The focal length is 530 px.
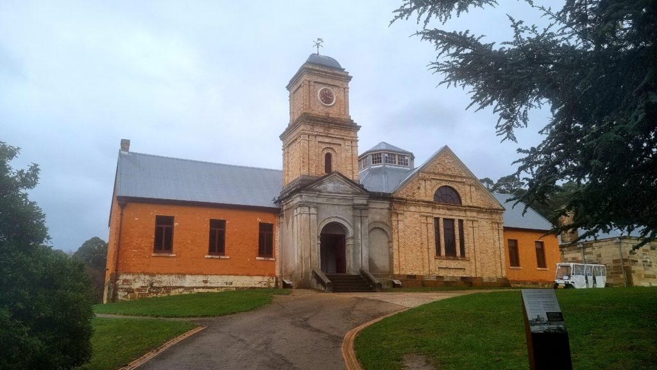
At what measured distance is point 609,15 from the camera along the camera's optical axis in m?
8.98

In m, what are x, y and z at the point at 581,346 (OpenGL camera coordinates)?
(4.71, -3.00, -9.88)

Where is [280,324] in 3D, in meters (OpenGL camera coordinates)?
(-1.43, -4.10, -15.67)

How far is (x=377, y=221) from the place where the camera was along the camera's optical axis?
94.9ft

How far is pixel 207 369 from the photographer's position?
10719 mm

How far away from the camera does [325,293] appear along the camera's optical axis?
2336 cm

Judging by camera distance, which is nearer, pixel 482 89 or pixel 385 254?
pixel 482 89

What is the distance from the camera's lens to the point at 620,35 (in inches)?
395

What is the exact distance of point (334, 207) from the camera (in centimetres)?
2744

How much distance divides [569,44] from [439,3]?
2.73 meters

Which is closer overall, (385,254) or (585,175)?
(585,175)

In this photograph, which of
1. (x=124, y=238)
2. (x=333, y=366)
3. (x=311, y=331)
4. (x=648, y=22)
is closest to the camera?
(x=648, y=22)

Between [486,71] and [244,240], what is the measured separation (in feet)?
65.3

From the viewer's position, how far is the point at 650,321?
436 inches

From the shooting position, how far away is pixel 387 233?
2903cm

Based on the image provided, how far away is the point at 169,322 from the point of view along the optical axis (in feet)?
52.3

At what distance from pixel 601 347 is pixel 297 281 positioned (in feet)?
58.7

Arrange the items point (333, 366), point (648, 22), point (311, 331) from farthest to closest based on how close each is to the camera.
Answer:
point (311, 331) → point (333, 366) → point (648, 22)

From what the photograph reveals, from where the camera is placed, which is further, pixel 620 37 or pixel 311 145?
pixel 311 145

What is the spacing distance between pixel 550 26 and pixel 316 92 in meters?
19.3

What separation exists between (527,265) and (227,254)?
797 inches

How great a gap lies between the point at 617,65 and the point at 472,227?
2298cm

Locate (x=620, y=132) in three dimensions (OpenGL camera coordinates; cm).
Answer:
(471, 84, -858)
